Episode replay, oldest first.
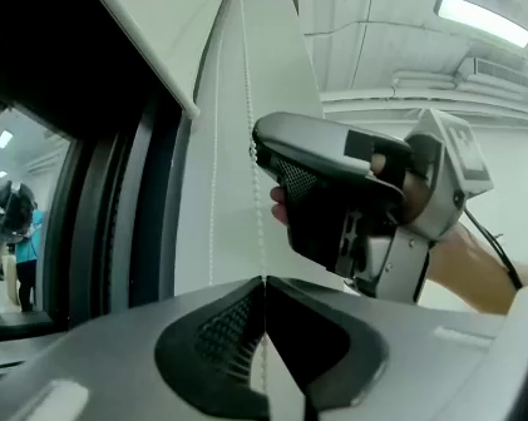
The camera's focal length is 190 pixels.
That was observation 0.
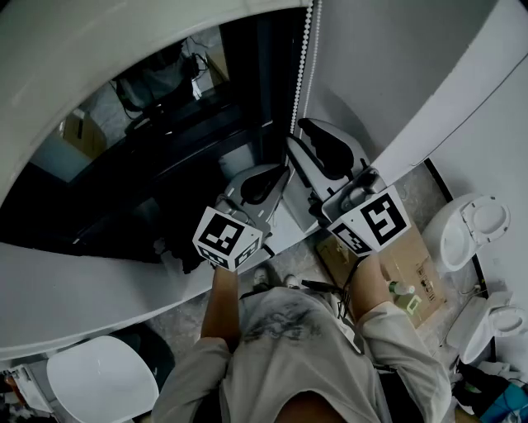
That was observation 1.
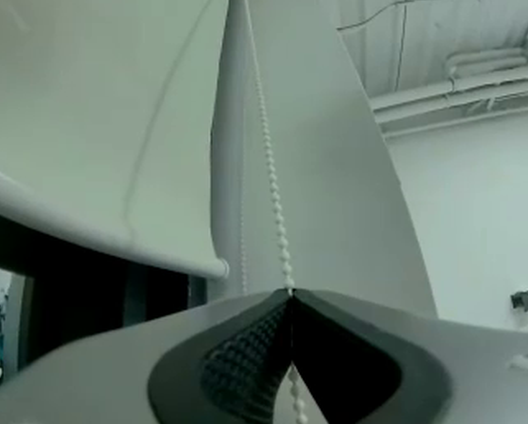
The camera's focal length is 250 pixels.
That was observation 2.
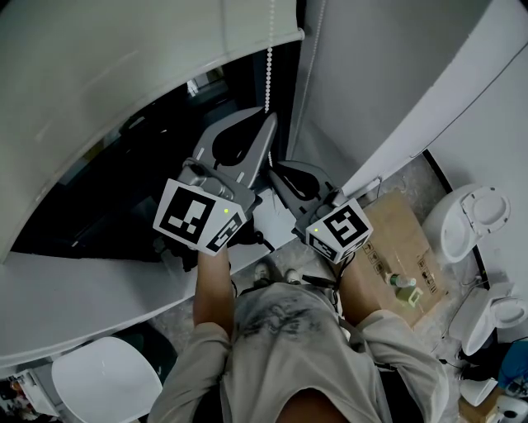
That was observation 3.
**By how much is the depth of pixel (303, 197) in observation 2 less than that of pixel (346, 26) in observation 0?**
80 centimeters

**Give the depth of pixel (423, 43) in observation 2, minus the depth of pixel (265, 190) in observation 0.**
112 centimeters

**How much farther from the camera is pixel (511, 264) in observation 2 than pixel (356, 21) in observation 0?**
35 centimeters

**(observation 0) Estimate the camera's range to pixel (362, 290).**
~12 centimeters

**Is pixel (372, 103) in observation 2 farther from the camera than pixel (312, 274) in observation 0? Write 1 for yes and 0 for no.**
1

